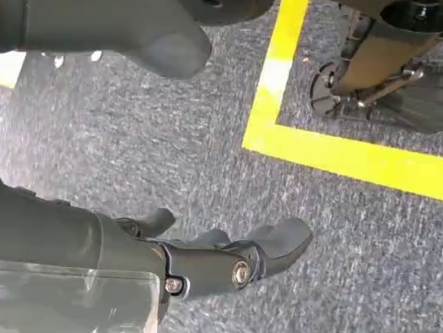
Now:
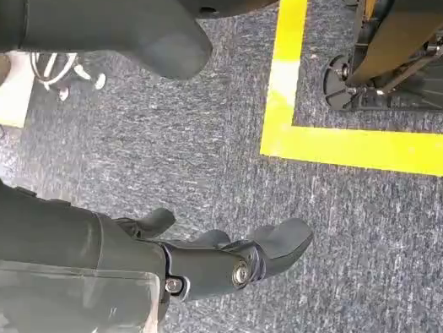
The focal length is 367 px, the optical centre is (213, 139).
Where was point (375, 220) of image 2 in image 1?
[340, 224]
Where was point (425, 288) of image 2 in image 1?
[375, 293]
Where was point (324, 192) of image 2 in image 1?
[296, 191]
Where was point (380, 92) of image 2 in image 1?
[361, 104]
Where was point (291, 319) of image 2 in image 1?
[249, 307]
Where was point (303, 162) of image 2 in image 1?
[281, 160]
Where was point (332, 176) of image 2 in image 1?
[306, 177]
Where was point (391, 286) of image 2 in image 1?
[344, 287]
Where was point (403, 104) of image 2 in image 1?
[382, 118]
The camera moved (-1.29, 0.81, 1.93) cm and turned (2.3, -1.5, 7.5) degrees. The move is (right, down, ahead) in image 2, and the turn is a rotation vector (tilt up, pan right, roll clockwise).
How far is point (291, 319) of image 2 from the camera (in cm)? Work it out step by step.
Same point in image 1: (249, 307)
Lens distortion: small
Corrected for the turn = (249, 307) rotated by (-2.3, 1.5, -7.5) degrees = (283, 319)
Disparity in x = 283 - 291 = -8 px, too small to triangulate
Depth by eye ≈ 65.2 cm
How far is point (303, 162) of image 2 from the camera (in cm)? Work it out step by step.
Same point in image 1: (281, 160)
Lens distortion: small
Corrected for the turn = (281, 160) rotated by (-2.3, 1.5, -7.5) degrees = (294, 165)
Disparity in x = 294 - 303 = -9 px, too small to triangulate
Depth by eye ≈ 67.8 cm
